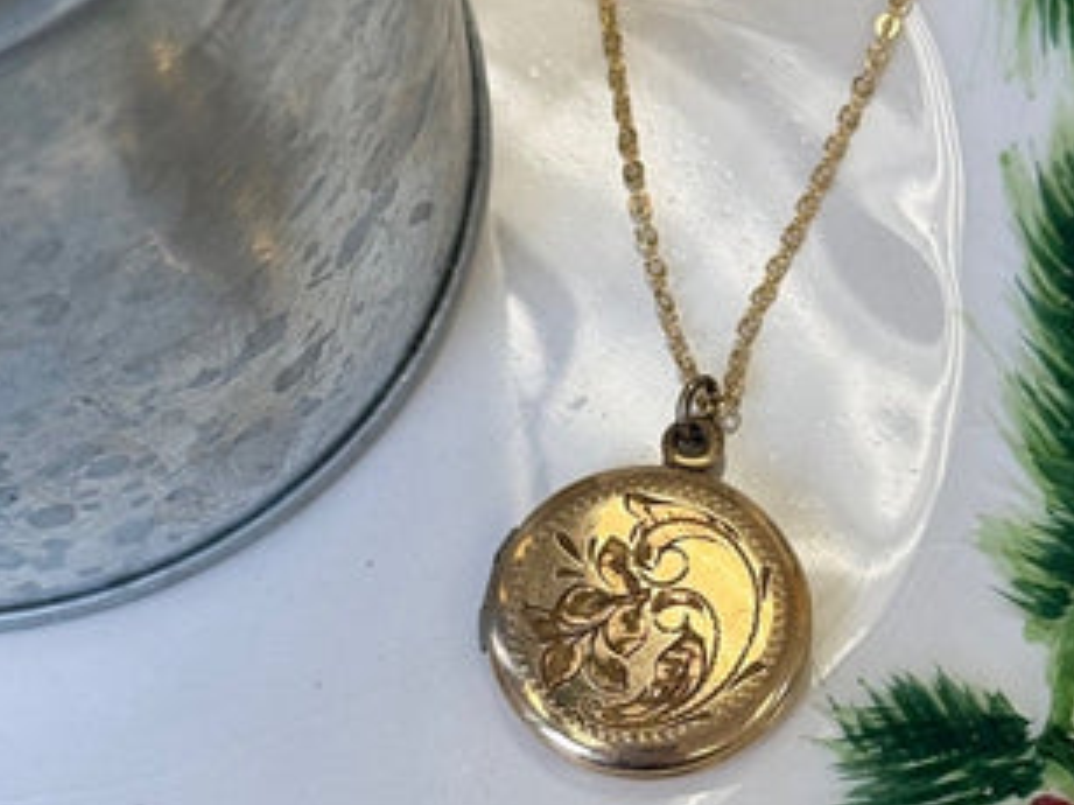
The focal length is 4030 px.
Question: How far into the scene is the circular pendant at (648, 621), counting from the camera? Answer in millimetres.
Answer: Approximately 287 millimetres.

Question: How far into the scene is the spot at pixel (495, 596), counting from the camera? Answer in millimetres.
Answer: Approximately 287 millimetres.

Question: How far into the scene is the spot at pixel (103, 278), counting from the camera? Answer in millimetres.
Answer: Approximately 255 millimetres.

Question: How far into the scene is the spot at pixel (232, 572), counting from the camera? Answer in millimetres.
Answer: Approximately 291 millimetres.

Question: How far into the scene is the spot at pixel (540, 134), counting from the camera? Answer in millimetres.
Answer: Approximately 305 millimetres.

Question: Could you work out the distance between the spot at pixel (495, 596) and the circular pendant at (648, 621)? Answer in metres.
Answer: Approximately 0.011 metres.

